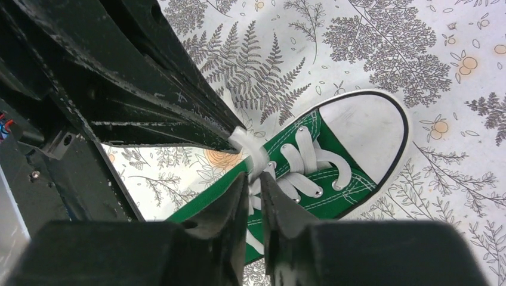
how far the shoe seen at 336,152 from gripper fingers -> 73 mm.
